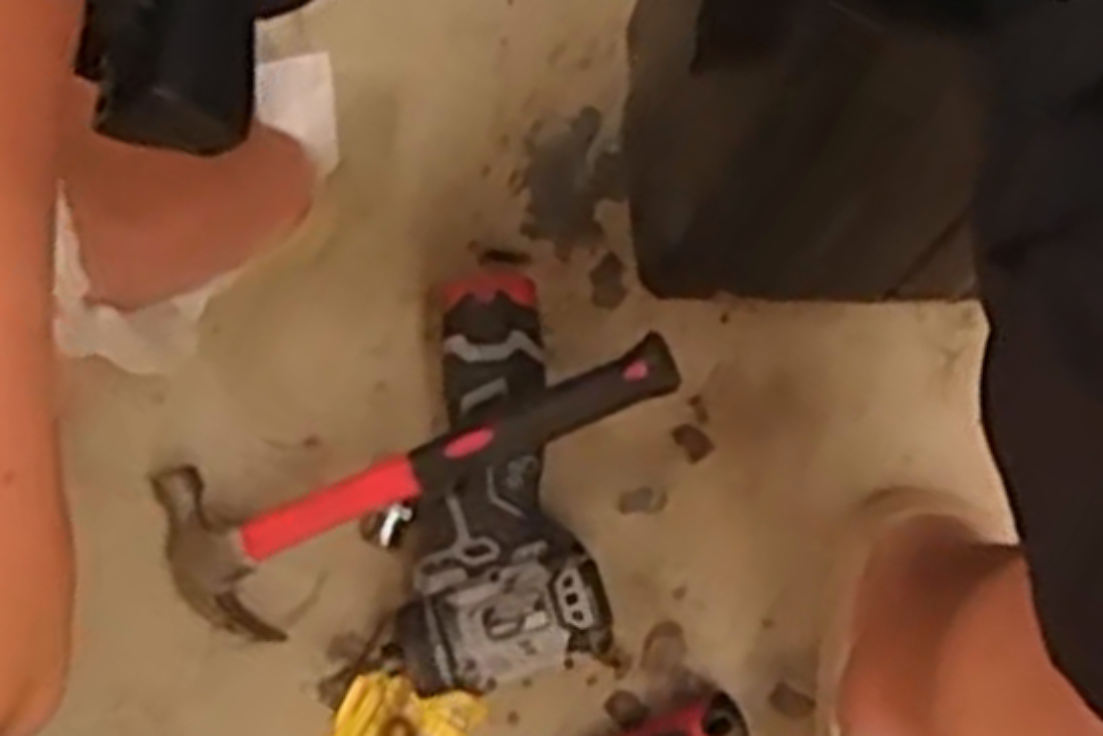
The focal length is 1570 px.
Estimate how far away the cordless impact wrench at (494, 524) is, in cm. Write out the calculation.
Edge pixels: (451, 284), (542, 675)
True span across the line of sight ≈ 21.0 cm
Span in pixels = √((542 - 451)² + (675 - 284)²) = 401 px
Distance from the camera = focal length × true span / span in pixels = 1570 × 21.0 / 401 = 82.2 cm
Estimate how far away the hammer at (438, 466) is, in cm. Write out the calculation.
Edge pixels: (167, 524), (682, 381)
True span across the line of sight ≈ 27.2 cm
Span in pixels = √((682 - 167)² + (524 - 381)²) = 534 px
Distance from the camera = focal length × true span / span in pixels = 1570 × 27.2 / 534 = 80.0 cm
